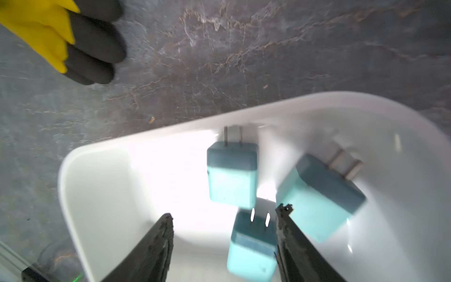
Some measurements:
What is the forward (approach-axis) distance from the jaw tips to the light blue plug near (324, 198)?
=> 2 centimetres
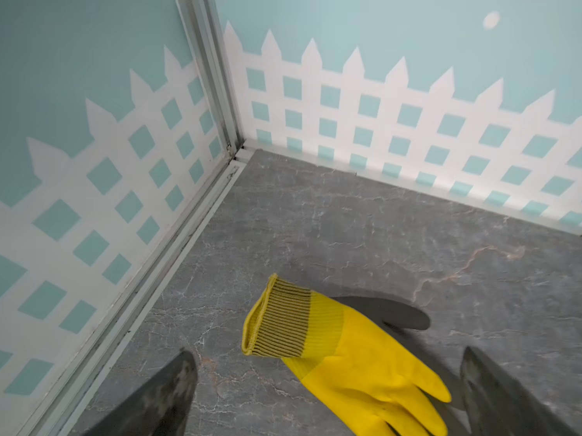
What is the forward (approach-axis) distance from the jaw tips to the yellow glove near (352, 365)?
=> 11 centimetres
